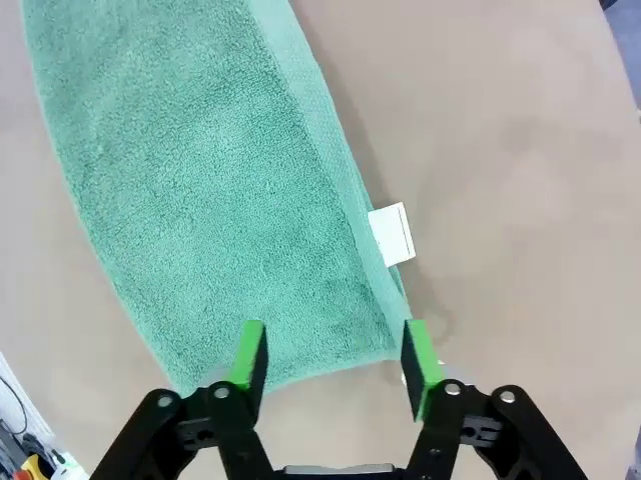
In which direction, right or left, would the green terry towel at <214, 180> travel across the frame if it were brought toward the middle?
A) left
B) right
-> B
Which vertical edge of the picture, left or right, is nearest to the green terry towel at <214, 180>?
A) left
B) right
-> A
